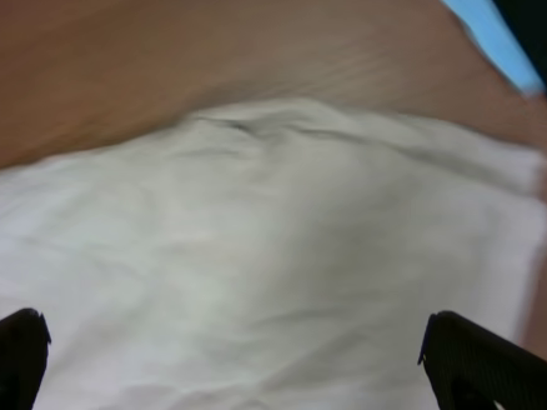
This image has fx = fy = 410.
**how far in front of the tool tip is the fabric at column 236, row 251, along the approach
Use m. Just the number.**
0.218

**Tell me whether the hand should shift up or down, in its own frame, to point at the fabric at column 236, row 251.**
down

